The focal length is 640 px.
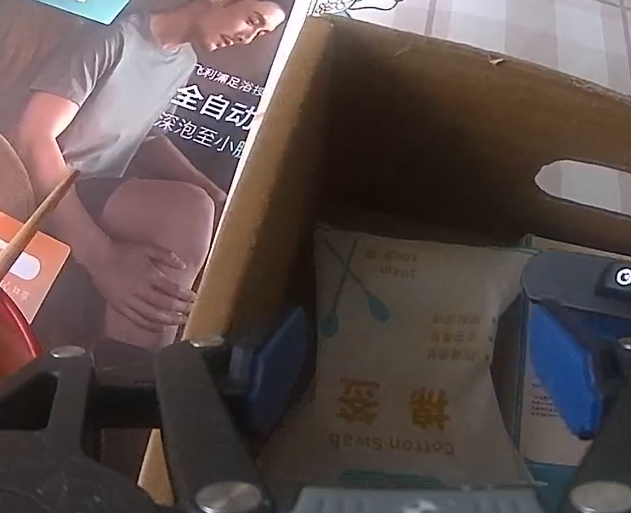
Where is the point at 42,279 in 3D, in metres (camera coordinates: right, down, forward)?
(-0.150, 0.016, 0.327)

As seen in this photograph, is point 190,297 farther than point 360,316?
Yes

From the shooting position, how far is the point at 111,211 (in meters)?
0.352

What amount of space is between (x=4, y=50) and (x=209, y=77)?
0.523 ft

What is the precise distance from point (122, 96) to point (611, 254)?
1.011 ft

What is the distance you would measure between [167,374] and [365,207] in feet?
0.685

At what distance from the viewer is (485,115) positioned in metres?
0.230

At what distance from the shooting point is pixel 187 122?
38.5cm

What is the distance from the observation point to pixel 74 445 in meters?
0.075

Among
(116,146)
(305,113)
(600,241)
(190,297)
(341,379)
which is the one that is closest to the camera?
(305,113)

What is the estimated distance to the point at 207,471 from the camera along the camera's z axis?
71mm

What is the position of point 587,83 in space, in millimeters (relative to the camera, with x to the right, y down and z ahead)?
(98, -62, 209)

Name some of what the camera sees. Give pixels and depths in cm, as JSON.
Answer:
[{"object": "checked cloth", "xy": [582, 2], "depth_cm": 40.7}, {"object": "open cardboard box", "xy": [497, 130], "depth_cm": 23.6}, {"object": "white cotton swab bag", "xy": [412, 351], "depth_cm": 23.3}]

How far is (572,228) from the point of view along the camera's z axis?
279mm

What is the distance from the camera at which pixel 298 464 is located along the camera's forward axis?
0.223 metres

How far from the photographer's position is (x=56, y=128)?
0.377m

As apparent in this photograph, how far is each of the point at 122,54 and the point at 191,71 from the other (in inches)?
2.09

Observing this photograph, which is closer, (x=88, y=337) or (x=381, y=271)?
(x=381, y=271)
